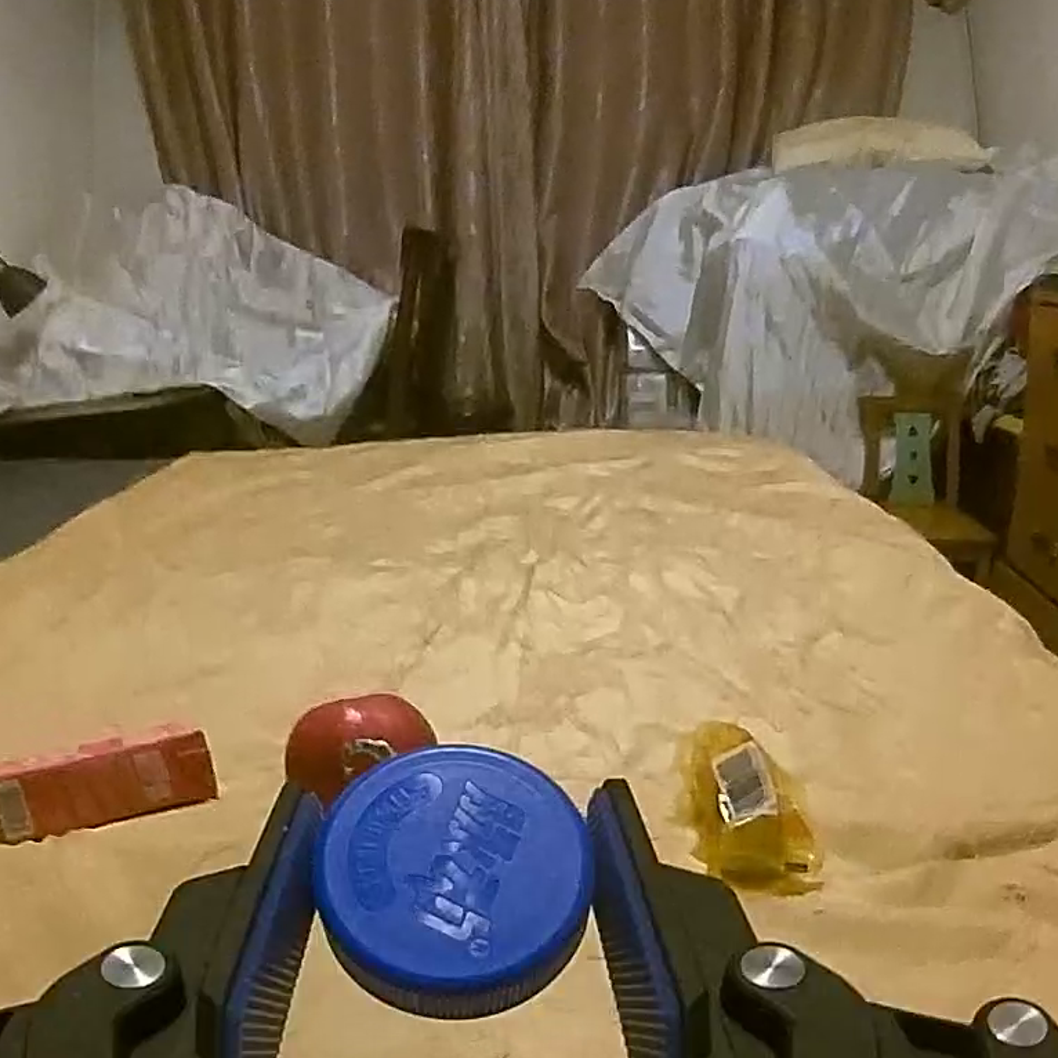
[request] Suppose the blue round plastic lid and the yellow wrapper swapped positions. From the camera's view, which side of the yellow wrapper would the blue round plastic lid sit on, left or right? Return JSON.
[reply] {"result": "right"}
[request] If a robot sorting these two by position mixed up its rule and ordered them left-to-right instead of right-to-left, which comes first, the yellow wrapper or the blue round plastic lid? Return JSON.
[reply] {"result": "the blue round plastic lid"}
